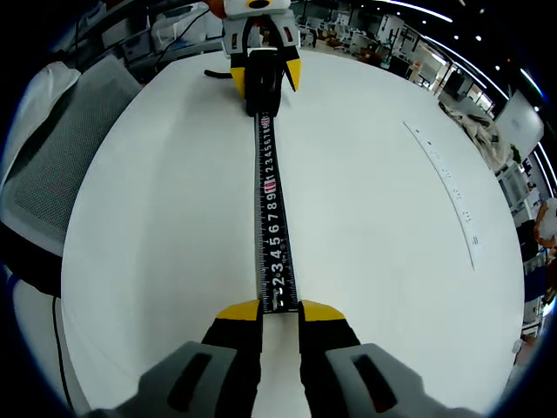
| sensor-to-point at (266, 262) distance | 5 inches |
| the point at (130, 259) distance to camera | 5 inches |
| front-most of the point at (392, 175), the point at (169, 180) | The point at (169, 180) |
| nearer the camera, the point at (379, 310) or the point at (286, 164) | The point at (379, 310) |
